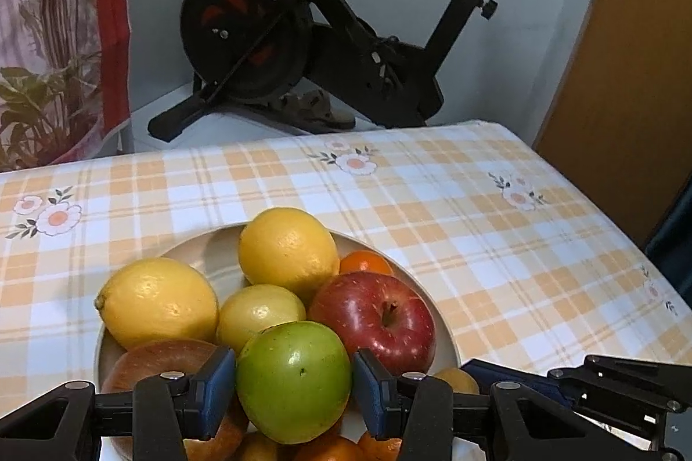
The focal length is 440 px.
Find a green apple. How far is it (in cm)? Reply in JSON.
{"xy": [295, 384], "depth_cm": 13.9}
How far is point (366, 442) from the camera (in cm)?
18.2
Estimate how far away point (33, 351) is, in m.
0.22
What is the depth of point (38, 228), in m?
0.29
